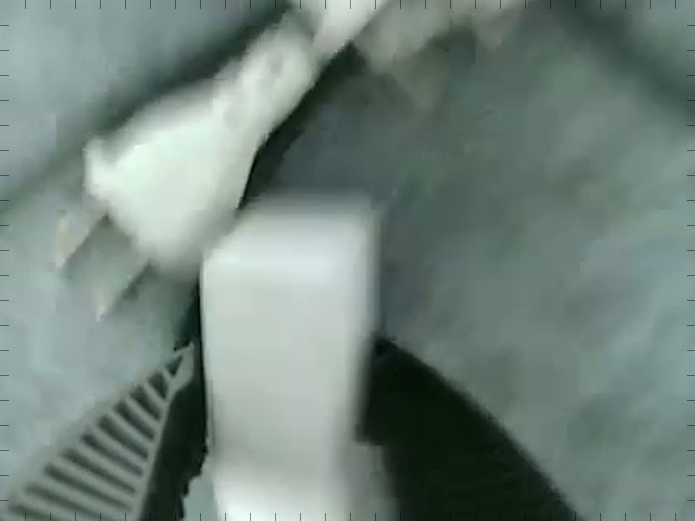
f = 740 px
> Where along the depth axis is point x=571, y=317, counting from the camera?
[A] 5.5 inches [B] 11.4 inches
A
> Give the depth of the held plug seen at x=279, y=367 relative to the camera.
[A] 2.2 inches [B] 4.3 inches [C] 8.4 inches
B
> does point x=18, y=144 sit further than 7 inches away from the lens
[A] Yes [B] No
B
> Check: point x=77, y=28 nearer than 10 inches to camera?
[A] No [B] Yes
B
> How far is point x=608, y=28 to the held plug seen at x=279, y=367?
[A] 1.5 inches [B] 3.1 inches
B
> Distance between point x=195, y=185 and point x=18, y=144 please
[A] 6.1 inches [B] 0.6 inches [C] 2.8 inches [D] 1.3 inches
D
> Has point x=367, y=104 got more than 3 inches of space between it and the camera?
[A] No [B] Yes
B
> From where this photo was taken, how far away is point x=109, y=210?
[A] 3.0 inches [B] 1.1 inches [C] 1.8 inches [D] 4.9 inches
D
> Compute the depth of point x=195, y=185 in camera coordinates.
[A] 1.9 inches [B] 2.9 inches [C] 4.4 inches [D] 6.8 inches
C
